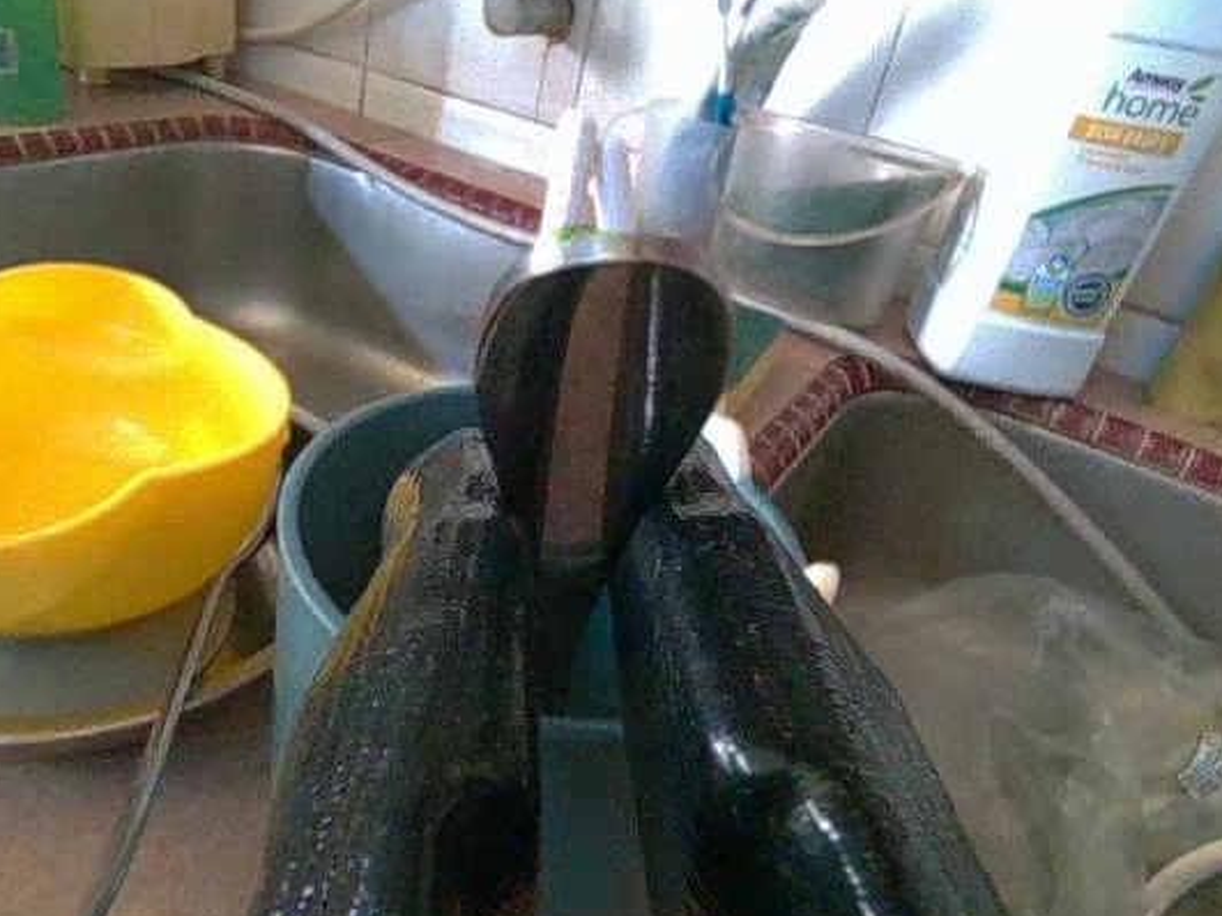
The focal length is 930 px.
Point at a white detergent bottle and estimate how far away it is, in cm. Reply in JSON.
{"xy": [1011, 314], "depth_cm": 42.8}
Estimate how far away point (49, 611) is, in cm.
16.5
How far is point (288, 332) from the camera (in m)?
0.70
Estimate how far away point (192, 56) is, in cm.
71.5
